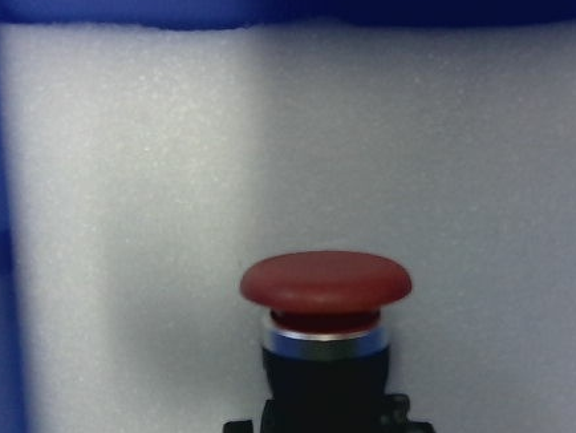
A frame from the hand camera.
Question: The point at column 71, row 149: more than 0.3 m from the lens or not?
Answer: No.

Question: The red button near column 325, row 286: more than 0.1 m from the lens or not?
Answer: Yes.

Question: The point at column 68, row 15: more than 0.08 m from the lens or not?
Answer: Yes.

Question: The point at column 425, row 140: more than 0.3 m from the lens or not?
Answer: No.

Question: The point at column 373, row 284: more than 0.34 m from the lens or not?
Answer: No.

Question: The point at column 235, row 13: more than 0.1 m from the lens or not?
Answer: Yes.

